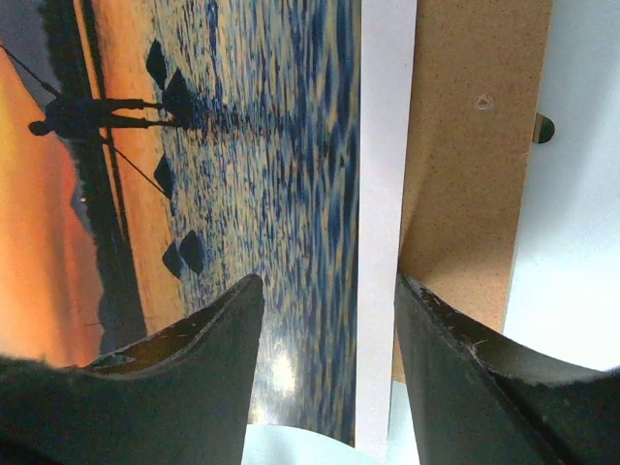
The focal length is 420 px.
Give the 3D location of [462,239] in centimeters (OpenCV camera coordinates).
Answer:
(5.0, 0.2, 13.4)

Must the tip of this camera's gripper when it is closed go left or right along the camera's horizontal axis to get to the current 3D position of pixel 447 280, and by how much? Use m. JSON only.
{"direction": "right", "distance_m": 0.041}

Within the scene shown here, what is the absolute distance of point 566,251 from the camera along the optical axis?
12.4 cm

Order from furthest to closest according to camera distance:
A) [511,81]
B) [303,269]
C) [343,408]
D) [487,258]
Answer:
1. [343,408]
2. [303,269]
3. [487,258]
4. [511,81]

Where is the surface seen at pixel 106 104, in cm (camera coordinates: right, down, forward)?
(-8.3, -5.2, 17.3)

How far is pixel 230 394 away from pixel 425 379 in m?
0.047

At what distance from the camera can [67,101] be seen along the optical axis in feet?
0.583

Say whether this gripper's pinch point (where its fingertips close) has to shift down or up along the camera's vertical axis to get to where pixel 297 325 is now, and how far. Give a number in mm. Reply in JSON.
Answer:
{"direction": "down", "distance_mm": 23}

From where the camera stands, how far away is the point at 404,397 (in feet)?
0.576

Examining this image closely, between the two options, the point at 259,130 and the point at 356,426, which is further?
the point at 356,426

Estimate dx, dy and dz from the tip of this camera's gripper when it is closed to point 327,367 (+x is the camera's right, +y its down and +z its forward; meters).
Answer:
(0.001, 0.043, 0.036)

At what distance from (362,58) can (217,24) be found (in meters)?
0.051

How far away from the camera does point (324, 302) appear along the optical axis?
0.558ft

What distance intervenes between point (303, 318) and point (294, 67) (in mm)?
100

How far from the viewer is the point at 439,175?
0.130 meters

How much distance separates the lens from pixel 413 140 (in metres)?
0.129

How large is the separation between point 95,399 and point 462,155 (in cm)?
11.2

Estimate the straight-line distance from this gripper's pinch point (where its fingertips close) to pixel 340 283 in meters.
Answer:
0.015

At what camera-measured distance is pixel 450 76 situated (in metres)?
0.116

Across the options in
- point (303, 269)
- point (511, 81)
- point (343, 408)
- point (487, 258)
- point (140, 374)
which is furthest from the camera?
point (343, 408)

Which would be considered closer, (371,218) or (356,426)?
(371,218)

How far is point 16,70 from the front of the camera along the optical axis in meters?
0.179

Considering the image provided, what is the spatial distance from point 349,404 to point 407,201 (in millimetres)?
106

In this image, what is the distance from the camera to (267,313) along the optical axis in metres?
0.184

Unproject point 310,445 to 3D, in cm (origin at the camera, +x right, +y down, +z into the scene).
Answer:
(0.0, 11.1, 21.7)

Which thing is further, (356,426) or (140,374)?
(356,426)

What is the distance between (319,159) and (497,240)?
0.065 m
